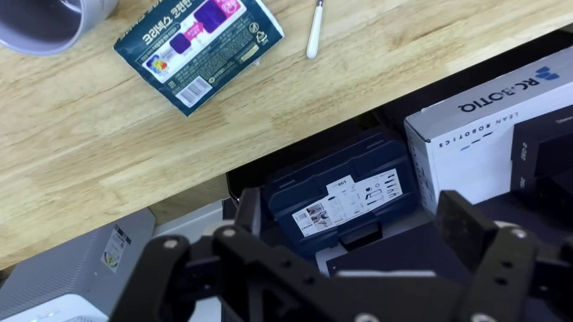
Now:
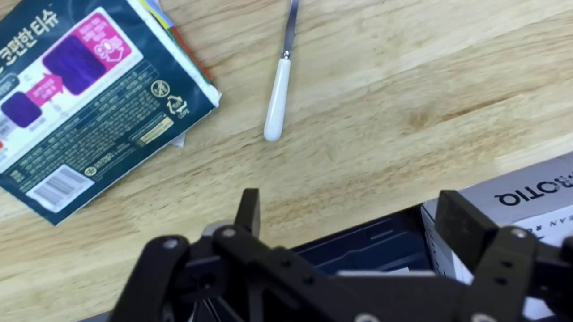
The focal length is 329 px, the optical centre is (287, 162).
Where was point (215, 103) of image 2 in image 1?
[282, 35]
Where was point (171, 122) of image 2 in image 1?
[257, 48]
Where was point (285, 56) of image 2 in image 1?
[319, 5]
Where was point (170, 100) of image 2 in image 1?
[258, 34]
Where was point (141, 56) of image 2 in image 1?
[245, 9]
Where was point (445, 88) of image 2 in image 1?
[413, 20]
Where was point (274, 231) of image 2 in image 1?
[310, 120]
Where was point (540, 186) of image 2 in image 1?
[491, 96]
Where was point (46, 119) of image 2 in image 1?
[193, 48]
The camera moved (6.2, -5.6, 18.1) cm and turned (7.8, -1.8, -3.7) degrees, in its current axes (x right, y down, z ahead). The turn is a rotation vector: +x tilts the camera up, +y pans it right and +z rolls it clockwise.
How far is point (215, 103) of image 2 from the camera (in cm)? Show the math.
In image 1: (282, 35)
Lens distortion: small
Without the rotation = (282, 35) rotated by (-7.8, 1.8, 3.7) degrees = (299, 84)
Disparity in x = 299 - 215 = 84 px
Pixels from centre = 299 - 287 = 12 px
Depth = (focal length · move right - pixels from centre · move ahead) / disparity = (329 · 6.2 - 12 · 18.1) / 84 = (2039.8 - 217.2) / 84 = 1822.6 / 84 = 21.7 cm
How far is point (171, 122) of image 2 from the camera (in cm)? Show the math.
In image 1: (257, 48)
Lens distortion: small
Without the rotation = (257, 48) rotated by (-7.8, 1.8, 3.7) degrees = (274, 95)
Disparity in x = 274 - 171 = 103 px
Pixels from centre = 274 - 287 = -13 px
Depth = (focal length · move right - pixels from centre · move ahead) / disparity = (329 · 6.2 - (-13) · 18.1) / 103 = (2039.8 - (-235.3)) / 103 = 2275.1 / 103 = 22.1 cm
